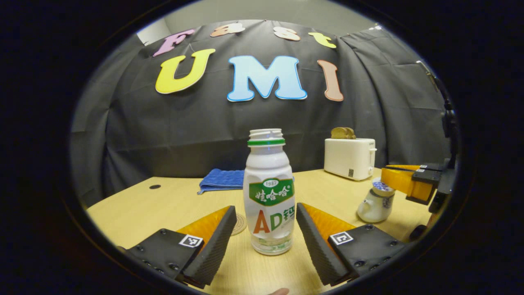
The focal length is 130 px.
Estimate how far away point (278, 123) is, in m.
0.557
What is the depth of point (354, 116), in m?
0.625
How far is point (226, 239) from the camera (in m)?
0.094
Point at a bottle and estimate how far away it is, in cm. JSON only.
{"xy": [269, 192], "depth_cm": 11.4}
